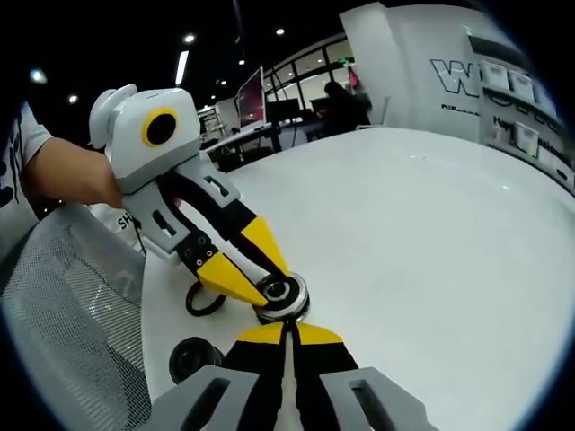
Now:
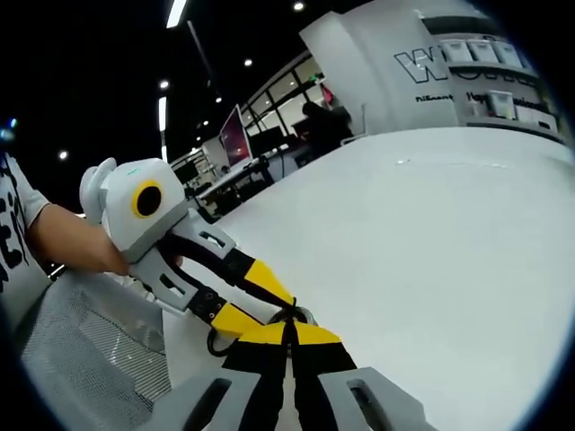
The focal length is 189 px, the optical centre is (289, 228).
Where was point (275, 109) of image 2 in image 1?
[297, 81]
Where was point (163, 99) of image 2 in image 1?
[186, 53]
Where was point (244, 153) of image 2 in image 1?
[257, 118]
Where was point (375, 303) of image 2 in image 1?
[376, 286]
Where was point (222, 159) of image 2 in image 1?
[233, 120]
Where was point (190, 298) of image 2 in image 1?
[180, 240]
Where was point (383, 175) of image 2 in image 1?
[397, 165]
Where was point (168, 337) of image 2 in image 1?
[148, 287]
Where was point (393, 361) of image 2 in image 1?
[387, 351]
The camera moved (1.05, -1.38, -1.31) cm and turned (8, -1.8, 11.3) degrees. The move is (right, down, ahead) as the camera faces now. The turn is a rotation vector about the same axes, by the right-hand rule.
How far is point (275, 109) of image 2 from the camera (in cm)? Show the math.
Same point in image 1: (297, 81)
Lens distortion: too large to triangulate
Depth by eye ≈ 341.9 cm
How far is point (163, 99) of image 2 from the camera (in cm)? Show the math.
Same point in image 1: (186, 53)
Lens distortion: too large to triangulate
Depth by eye ≈ 174.5 cm
